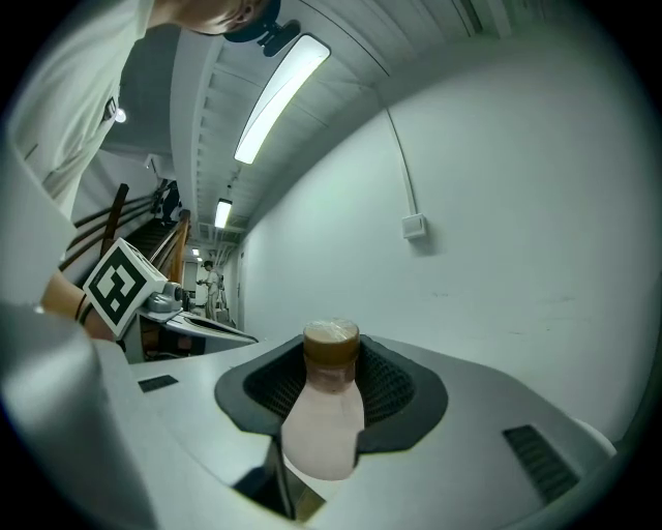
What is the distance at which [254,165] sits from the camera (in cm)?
177.4

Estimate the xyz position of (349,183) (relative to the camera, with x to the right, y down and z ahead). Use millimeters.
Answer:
(115, -499, 935)

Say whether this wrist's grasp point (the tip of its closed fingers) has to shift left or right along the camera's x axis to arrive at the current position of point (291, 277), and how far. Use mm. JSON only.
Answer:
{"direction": "left", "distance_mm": 358}

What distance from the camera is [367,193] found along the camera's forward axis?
0.814 metres

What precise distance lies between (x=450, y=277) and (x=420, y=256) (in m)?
0.144

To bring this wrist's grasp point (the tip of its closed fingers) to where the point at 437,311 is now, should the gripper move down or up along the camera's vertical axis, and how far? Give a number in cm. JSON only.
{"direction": "down", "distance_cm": 13.1}

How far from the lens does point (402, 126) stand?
0.649 metres

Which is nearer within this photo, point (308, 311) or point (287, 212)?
point (308, 311)

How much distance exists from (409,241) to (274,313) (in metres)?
1.548

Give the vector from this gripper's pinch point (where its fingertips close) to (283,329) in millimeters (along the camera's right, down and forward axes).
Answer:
(-455, 612, 1320)

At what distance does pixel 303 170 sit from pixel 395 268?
1383 millimetres

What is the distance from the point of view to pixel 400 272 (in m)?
0.637

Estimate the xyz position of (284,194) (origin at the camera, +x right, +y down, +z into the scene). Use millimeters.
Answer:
(-557, -817, 1761)

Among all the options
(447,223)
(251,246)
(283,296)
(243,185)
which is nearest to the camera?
(447,223)

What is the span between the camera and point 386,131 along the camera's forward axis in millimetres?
733

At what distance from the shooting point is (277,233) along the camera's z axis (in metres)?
1.767

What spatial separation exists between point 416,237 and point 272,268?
1.594m

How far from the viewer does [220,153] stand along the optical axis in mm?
1468

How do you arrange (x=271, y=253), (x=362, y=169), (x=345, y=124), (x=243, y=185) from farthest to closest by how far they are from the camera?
(x=243, y=185)
(x=271, y=253)
(x=345, y=124)
(x=362, y=169)

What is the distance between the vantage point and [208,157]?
58.22 inches

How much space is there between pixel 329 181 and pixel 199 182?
2.336 meters

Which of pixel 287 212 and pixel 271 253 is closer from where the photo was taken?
pixel 287 212

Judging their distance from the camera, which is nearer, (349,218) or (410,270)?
(410,270)

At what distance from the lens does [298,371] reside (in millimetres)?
79

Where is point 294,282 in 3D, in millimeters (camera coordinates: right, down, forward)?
(-323, 178, 1341)

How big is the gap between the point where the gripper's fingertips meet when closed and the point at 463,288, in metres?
0.581

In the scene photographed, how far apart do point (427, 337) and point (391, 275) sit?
0.977 ft
